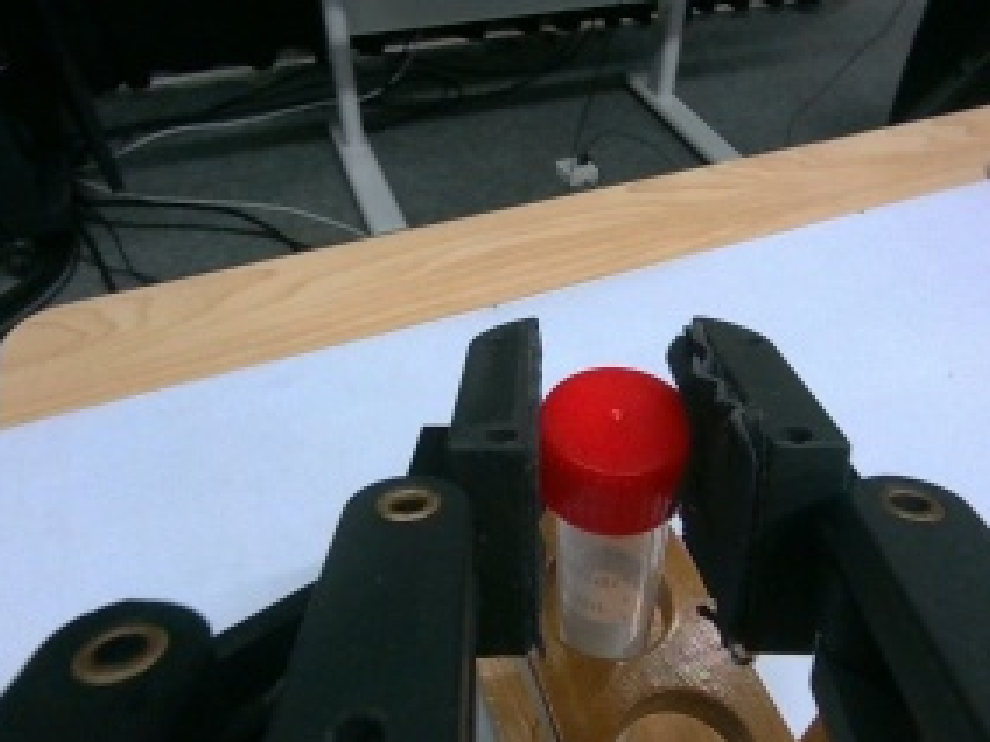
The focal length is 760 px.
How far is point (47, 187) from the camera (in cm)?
128.6
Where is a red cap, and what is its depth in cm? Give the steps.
Position in the image: (617, 439)
Edges: (613, 369), (613, 533)
Apparent size = 533 - 369 = 164 px
Physical size ≈ 2.0 cm
Distance = focal length × physical size / apparent size = 760 × 2.0 / 164 = 9.3 cm
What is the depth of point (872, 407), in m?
0.288
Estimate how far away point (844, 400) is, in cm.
29.0
